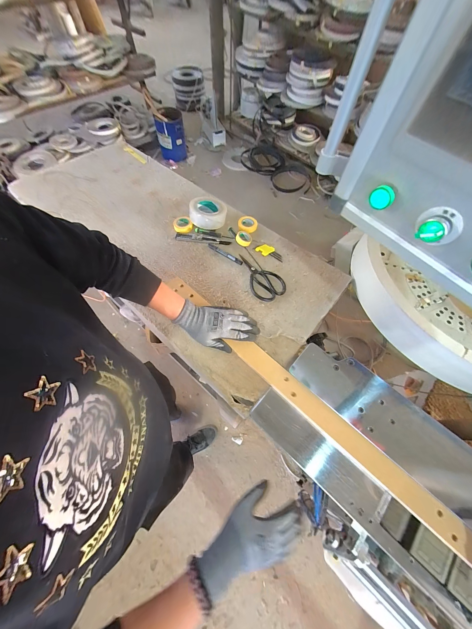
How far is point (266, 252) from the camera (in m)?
0.725
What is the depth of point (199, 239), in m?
0.741
